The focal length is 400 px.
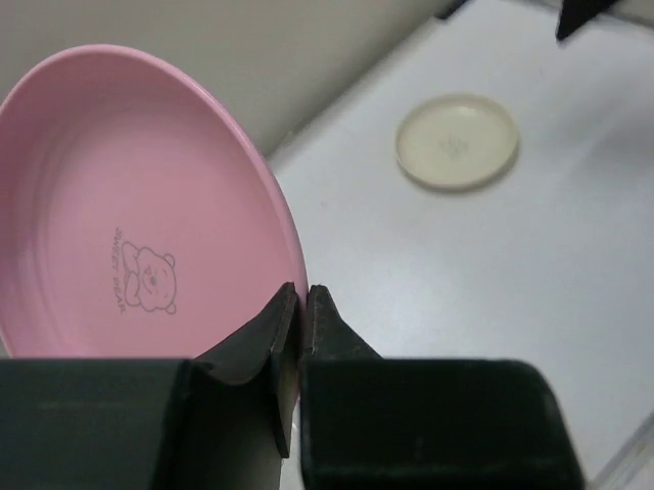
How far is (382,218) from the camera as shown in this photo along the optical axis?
0.683 meters

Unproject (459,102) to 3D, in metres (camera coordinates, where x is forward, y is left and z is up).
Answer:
(0.750, -0.263, 0.275)

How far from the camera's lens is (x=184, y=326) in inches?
7.23

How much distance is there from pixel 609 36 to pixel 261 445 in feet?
3.140

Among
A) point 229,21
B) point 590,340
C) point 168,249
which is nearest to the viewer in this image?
point 168,249

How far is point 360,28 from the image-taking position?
768 mm

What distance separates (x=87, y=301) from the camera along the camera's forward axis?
0.674 feet

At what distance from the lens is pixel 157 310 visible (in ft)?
0.618

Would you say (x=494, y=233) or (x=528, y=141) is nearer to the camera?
(x=494, y=233)

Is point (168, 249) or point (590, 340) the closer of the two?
point (168, 249)

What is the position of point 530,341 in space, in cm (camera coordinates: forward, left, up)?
(53.4, -28.4, -12.4)

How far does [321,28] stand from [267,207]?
2.233ft

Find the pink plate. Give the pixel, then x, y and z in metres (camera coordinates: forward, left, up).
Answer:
[133, 204], at (0.187, 0.087, 0.021)

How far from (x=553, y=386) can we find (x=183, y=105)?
543mm

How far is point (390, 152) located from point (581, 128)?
0.316m

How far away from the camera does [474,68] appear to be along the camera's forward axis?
30.85 inches

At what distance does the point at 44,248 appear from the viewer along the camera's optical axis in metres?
0.210

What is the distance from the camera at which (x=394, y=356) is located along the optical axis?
0.573 metres
